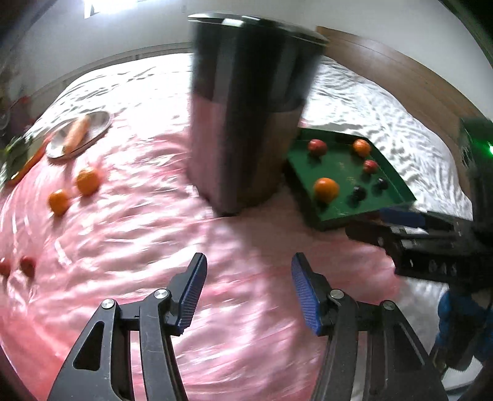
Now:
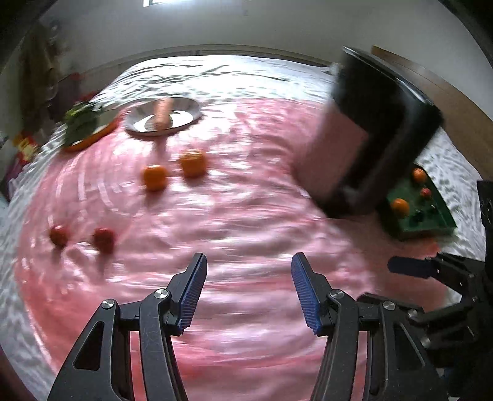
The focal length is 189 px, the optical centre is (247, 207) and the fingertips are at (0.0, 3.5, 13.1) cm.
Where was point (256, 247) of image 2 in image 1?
[122, 262]
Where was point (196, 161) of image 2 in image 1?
[86, 179]
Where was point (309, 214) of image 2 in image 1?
[192, 216]
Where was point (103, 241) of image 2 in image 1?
[26, 268]
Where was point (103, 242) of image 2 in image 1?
[26, 268]
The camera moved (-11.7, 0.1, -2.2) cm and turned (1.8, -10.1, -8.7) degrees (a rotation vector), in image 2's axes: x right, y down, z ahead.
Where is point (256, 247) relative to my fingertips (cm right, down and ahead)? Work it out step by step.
In image 1: (122, 262)
Lens distortion: too large to triangulate
Estimated depth ≈ 20.5 cm
Right of the camera = (x - centre x) × depth / focal length = (256 - 247) × 20.5 / 189 = 1.0 cm
Down from the camera = (y - centre y) × depth / focal length = (247 - 207) × 20.5 / 189 = 4.3 cm
Offset = (right, down, depth) - fingertips = (1.0, 4.3, 20.5) - (0.0, 3.5, 13.1) = (1.0, 0.8, 7.4) cm
Would the fingertips close on that exact spot? no
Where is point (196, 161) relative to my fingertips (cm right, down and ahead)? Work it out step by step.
In image 1: (86, 179)
Lens distortion: too large to triangulate
Estimated depth ≈ 26.2 cm
Right of the camera ≈ -7.4 cm
Down from the camera ≈ -6.8 cm
Offset = (right, down, depth) - fingertips = (-7.4, -6.8, 26.2) - (0.0, 3.5, 13.1) = (-7.4, -10.3, 13.1) cm
Would the fingertips close on that exact spot? no
